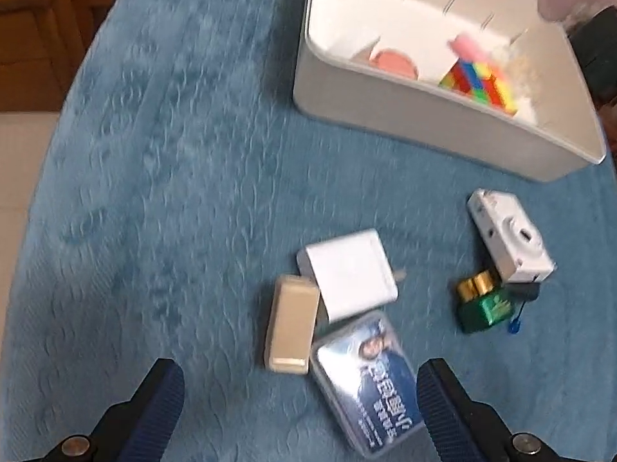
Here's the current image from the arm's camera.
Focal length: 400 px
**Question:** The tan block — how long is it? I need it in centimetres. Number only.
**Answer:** 6.1

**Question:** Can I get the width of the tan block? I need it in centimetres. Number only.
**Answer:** 2.8

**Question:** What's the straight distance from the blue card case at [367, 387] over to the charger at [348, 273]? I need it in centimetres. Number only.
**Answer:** 7.6

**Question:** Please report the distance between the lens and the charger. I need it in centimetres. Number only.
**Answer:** 26.2

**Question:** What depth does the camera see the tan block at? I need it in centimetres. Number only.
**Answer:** 23.7

